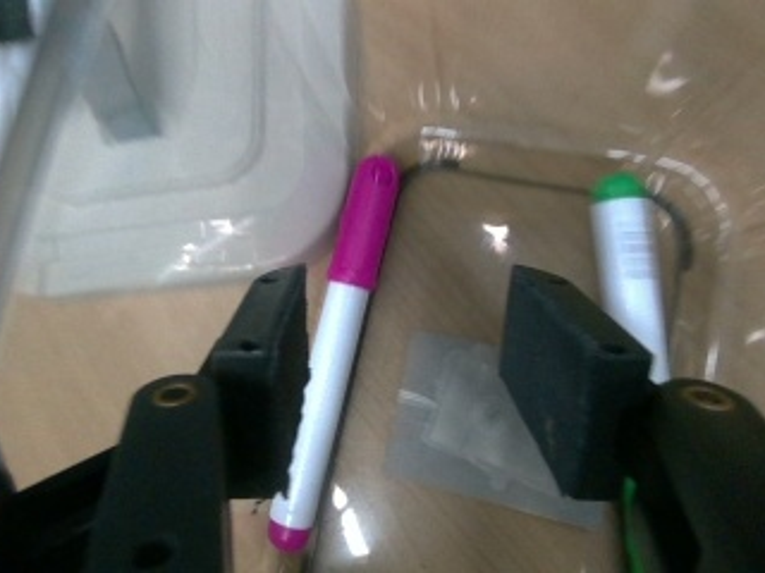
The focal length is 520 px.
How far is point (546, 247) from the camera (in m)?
0.180
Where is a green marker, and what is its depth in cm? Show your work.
Position in the image: (629, 270)
Endpoints: (600, 282), (661, 275)
Span in the image = √((661 - 600)² + (282 - 275)²) = 61 px
Physical span ≈ 1.9 cm
Depth = focal length × physical span / span in the image = 520 × 1.9 / 61 = 16.2 cm
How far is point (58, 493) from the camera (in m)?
0.063
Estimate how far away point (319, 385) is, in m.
0.173
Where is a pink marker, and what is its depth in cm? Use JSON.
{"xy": [343, 347], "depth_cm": 17.4}
